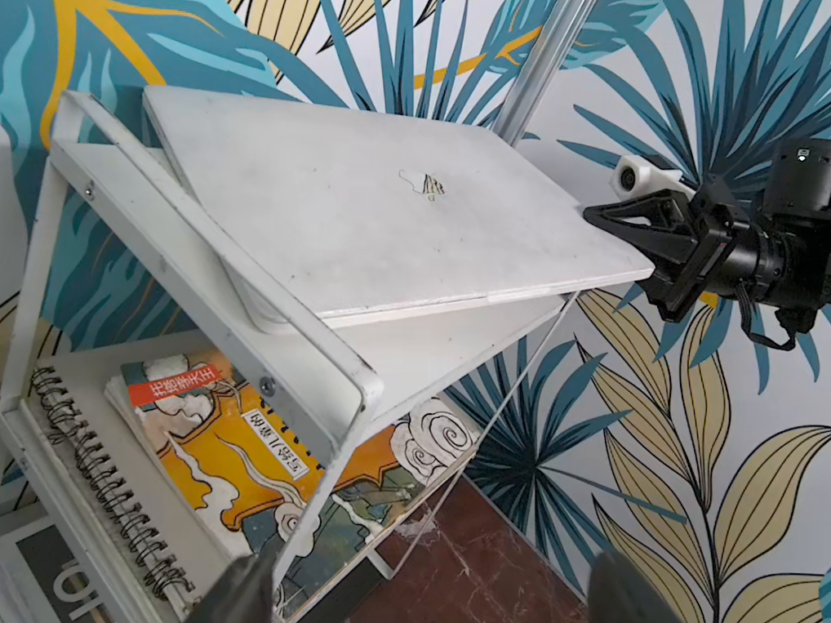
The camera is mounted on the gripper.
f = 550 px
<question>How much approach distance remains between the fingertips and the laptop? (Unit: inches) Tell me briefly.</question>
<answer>9.0 inches ahead.</answer>
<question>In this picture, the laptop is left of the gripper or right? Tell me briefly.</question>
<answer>I'm going with left.</answer>
